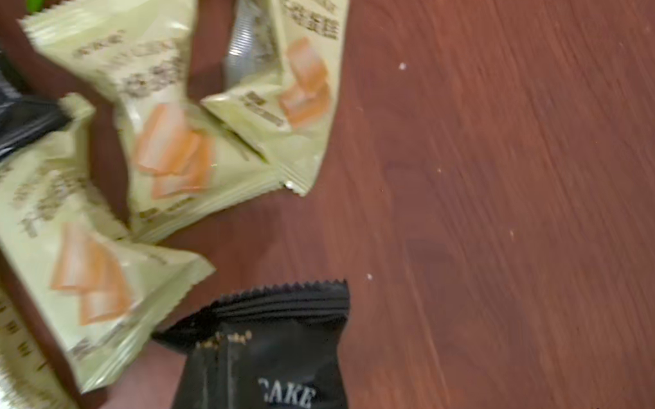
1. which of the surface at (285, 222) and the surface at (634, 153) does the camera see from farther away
the surface at (634, 153)
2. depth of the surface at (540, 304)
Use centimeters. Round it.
about 19 cm
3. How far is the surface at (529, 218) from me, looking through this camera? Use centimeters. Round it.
about 19 cm
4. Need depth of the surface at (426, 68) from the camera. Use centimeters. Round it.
about 18 cm
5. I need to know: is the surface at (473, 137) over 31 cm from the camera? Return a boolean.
false
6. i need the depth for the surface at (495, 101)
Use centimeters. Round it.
about 19 cm
